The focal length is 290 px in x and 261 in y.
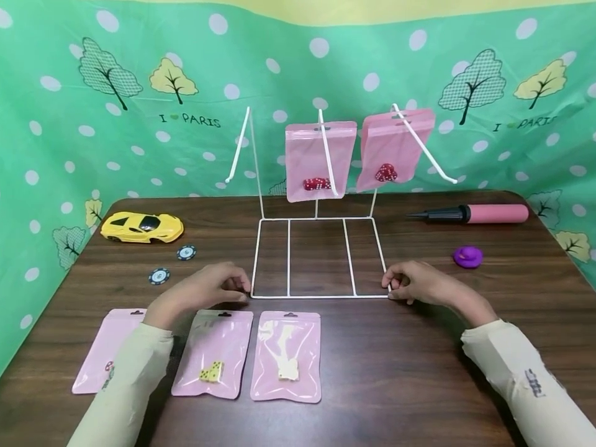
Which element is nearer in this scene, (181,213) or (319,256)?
(319,256)

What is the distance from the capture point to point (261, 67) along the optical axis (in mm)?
458

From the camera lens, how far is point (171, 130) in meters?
0.557

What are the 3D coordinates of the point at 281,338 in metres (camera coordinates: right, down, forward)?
(-0.027, 0.206, 0.467)

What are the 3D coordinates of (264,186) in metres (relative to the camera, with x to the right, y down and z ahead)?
(-0.079, -0.097, 0.682)

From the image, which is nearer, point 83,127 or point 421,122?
point 421,122

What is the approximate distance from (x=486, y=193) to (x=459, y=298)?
16.97 inches

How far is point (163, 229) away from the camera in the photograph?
24.68 inches

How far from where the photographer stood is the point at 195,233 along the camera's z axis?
0.646 m

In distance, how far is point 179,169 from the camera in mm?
653

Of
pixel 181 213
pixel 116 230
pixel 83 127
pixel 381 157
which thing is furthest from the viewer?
pixel 181 213

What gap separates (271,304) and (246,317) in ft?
0.166

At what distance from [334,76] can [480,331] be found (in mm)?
439

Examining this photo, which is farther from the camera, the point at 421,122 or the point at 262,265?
the point at 262,265

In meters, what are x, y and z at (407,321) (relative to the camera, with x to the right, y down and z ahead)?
(0.186, 0.185, 0.496)

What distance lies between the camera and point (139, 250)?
615 mm

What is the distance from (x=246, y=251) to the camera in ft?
1.983

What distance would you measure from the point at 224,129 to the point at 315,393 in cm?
51.2

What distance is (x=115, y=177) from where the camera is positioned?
2.210 feet

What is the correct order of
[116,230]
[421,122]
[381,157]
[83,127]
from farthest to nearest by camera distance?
[116,230]
[83,127]
[381,157]
[421,122]

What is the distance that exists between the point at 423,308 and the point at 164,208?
0.625 metres

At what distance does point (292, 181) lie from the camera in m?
0.470

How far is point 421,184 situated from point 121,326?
698 millimetres
